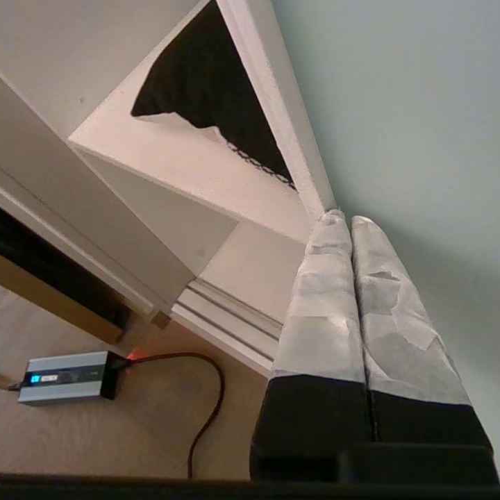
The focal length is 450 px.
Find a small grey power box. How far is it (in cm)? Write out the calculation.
Location: (73, 377)
Edge pixels: (22, 382), (119, 374)
Span in pixels = sqrt((119 - 22)**2 + (382 - 374)**2) = 97 px
Real span ~ 23.3 cm
Distance = focal length * real span / span in pixels = 450 * 23.3 / 97 = 108.1 cm
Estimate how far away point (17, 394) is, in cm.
108.8
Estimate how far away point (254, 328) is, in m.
0.959
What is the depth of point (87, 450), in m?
0.976
